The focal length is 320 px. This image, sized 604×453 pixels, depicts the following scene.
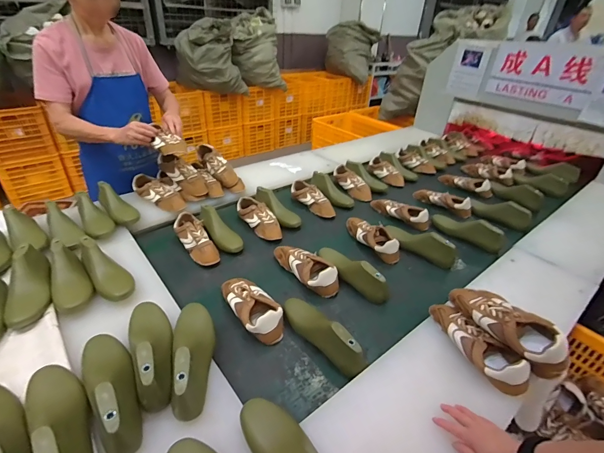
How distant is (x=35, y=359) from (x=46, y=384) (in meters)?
0.117

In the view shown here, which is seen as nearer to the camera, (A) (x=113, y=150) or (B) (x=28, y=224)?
(B) (x=28, y=224)

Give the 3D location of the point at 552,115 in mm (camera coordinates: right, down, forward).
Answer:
(1408, -624, 1825)

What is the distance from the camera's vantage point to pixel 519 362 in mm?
635

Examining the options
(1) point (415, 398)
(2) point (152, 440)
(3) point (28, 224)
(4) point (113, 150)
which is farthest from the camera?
(4) point (113, 150)

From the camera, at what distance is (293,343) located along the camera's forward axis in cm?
79.4

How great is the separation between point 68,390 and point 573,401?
128.2cm

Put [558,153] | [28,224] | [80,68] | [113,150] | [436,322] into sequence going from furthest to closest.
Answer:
1. [558,153]
2. [113,150]
3. [80,68]
4. [28,224]
5. [436,322]

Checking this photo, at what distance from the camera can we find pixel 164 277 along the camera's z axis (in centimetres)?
95.2

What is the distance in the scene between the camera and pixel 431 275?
1.043 m

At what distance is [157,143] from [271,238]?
0.522 metres

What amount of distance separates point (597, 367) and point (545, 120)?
1.455 metres

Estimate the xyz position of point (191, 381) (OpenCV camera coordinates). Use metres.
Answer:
(-0.198, 0.278, 0.581)

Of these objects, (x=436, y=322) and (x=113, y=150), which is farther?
(x=113, y=150)

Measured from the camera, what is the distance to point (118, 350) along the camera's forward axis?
0.665 m

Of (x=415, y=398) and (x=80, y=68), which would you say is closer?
(x=415, y=398)

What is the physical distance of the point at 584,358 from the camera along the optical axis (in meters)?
1.001

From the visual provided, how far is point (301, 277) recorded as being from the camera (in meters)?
0.952

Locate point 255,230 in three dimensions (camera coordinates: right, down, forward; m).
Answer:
(-0.168, 0.014, 1.179)

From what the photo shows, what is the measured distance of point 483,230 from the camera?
115.7 cm

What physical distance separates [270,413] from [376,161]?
135.2 centimetres

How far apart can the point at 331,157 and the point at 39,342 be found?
149.8 cm

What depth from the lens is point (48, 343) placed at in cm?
69.7
